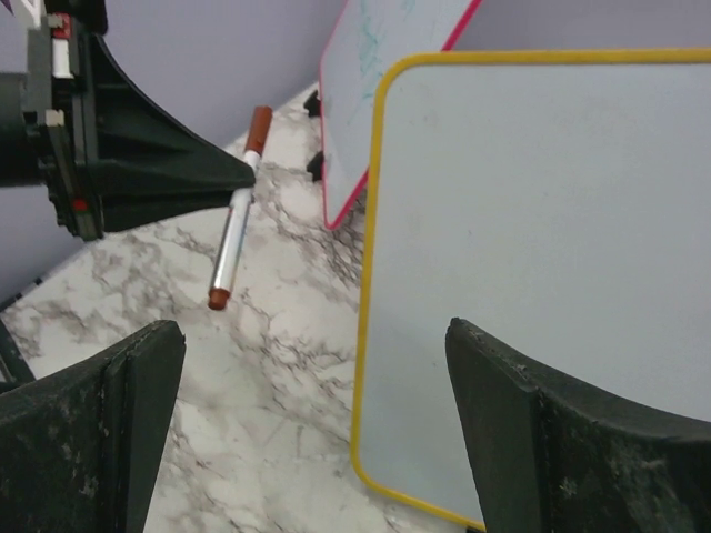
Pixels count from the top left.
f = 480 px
Is my end effector aligned on the small brown cap @ (220, 294) inside 5 cm?
A) Yes
B) No
B
Am I to the right of the marker @ (242, 197), meaning I should slide left?
A) No
B) Yes
B
